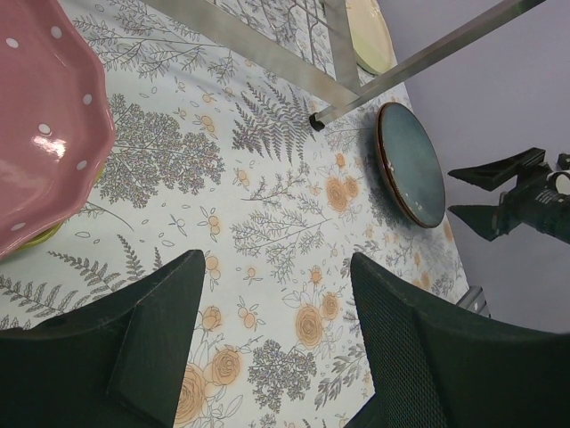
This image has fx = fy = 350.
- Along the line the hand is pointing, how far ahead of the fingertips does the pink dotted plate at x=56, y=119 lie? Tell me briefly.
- About 93 mm.
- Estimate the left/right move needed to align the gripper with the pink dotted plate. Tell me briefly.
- Close to 131 mm to the left.
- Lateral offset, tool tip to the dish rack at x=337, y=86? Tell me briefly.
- 62 mm to the right, approximately.
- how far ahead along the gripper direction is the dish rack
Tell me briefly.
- About 256 mm.
